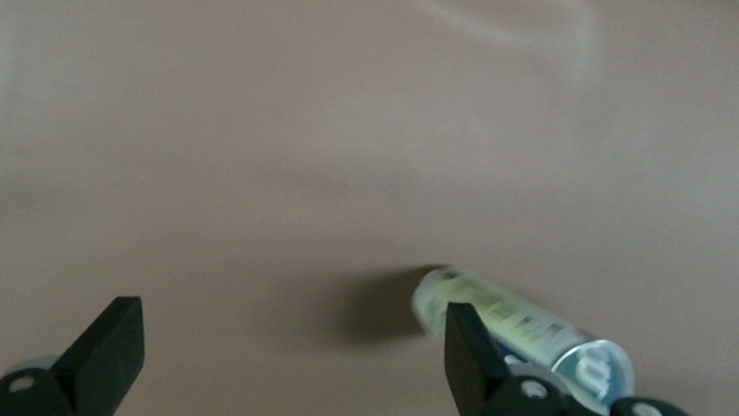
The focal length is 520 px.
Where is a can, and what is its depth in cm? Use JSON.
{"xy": [530, 336], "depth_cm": 37.5}
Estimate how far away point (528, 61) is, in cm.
56.9
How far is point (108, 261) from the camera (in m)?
0.464
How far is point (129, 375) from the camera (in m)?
0.144
